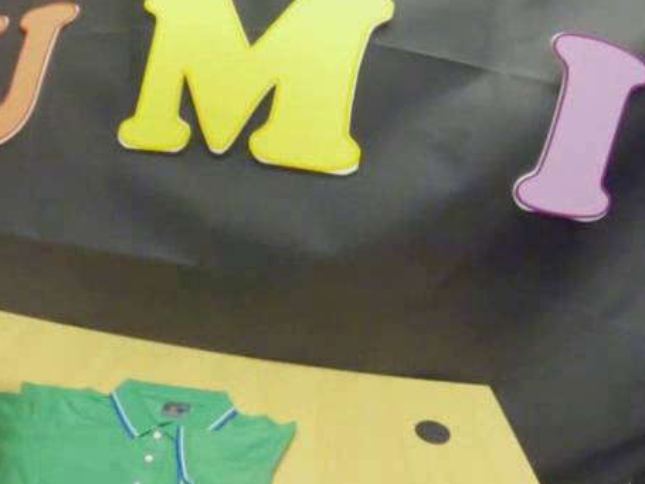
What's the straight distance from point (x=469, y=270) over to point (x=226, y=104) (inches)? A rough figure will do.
Around 17in
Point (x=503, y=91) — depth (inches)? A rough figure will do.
Around 22in
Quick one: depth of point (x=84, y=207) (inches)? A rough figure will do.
Around 25in
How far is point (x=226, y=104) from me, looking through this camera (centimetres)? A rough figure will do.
Around 59cm
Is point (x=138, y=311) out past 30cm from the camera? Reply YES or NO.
YES
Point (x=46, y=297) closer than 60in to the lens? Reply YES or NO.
YES
